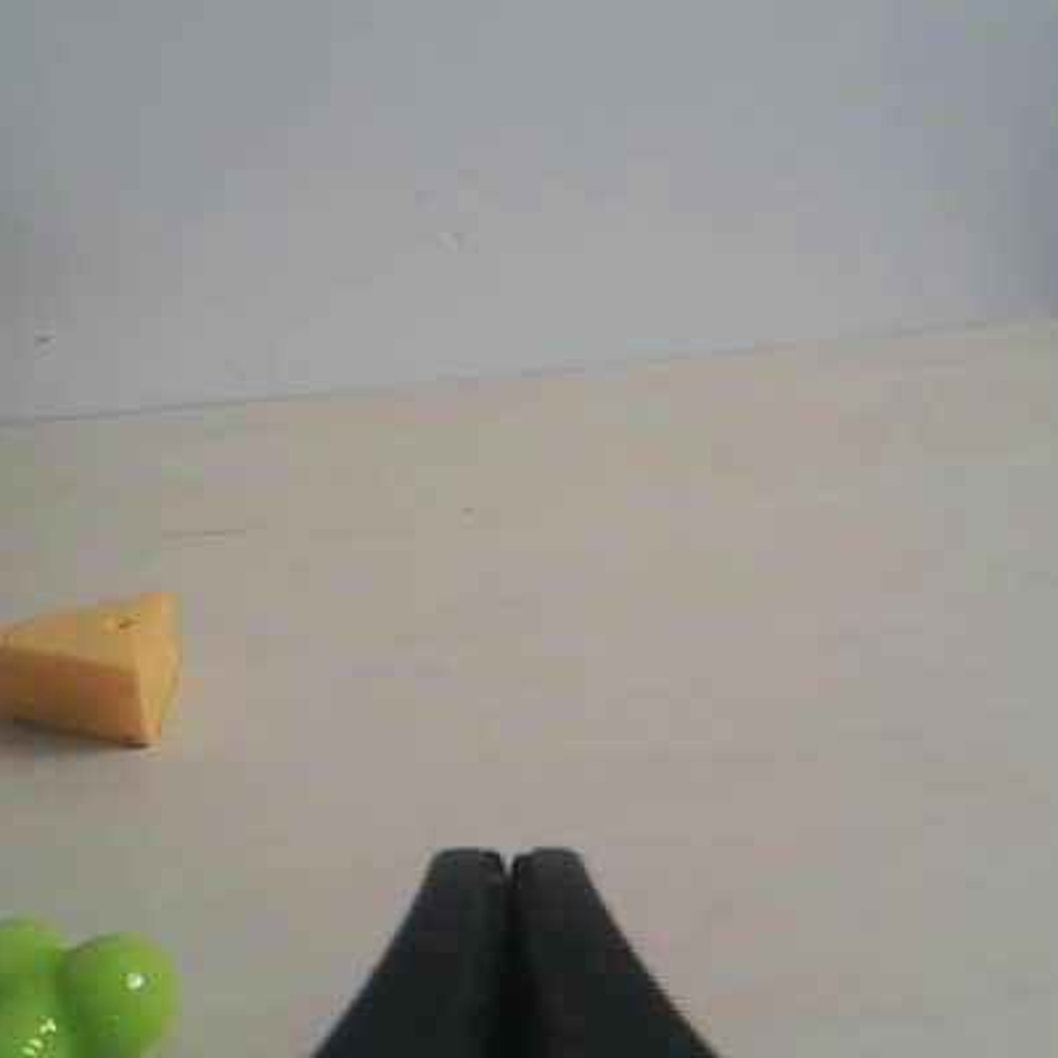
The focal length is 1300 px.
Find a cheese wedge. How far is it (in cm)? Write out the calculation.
Location: (91, 673)
Opposite edges: (64, 611), (86, 734)
Apparent size = √((86 - 64)² + (734 - 611)²) = 125 px
Physical size ≈ 4.2 cm
Depth = focal length · physical size / apparent size = 1300 · 4.2 / 125 = 43.7 cm
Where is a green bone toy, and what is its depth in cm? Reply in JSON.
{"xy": [38, 1006], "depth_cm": 31.1}
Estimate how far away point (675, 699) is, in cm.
44.3
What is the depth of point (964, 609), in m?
0.482
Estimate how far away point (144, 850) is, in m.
0.392
